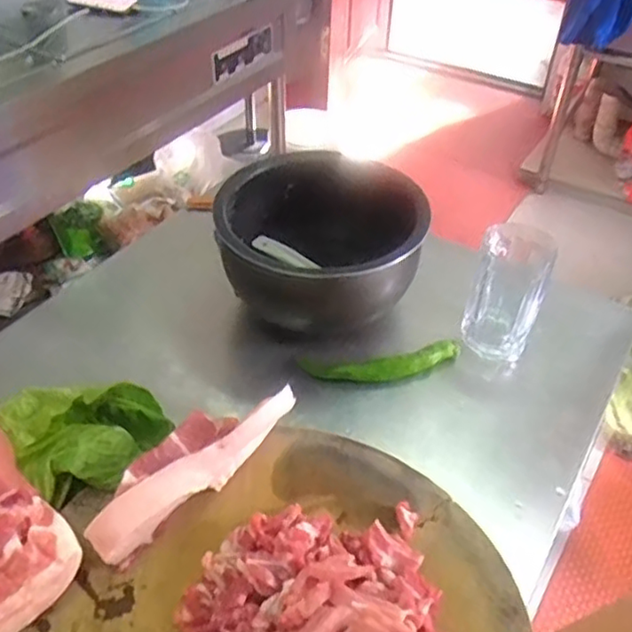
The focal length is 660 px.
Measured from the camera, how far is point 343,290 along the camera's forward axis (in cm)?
68.6

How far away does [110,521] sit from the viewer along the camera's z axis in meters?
0.489

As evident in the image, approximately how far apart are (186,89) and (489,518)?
1.592 m

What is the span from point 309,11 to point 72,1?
41.24 inches

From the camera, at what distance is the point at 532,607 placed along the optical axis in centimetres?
129.3

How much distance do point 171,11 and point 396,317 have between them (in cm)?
104.6

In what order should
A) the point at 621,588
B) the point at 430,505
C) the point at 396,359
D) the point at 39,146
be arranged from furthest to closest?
the point at 39,146 → the point at 621,588 → the point at 396,359 → the point at 430,505

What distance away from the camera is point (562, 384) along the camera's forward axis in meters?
0.708

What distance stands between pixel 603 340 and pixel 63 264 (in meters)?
1.356

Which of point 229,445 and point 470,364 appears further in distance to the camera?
point 470,364

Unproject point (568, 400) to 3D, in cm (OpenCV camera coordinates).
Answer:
(26.6, 8.9, 69.5)

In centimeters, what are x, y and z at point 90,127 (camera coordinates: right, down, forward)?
(-76.9, -64.2, 224.7)

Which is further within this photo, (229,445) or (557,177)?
(557,177)

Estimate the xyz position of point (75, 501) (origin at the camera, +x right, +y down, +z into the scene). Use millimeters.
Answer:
(-194, 150, 534)

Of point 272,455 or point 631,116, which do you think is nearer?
point 272,455

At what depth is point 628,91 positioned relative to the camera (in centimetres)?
243.3

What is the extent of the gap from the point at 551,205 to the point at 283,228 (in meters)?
1.900

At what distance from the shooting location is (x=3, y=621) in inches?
17.42

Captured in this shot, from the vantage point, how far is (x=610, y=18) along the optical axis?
74.10 inches

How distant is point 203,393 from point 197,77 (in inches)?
64.57

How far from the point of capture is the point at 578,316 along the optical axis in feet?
2.451

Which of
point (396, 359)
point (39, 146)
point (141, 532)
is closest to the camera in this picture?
point (141, 532)

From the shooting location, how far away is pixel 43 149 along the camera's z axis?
2288 mm
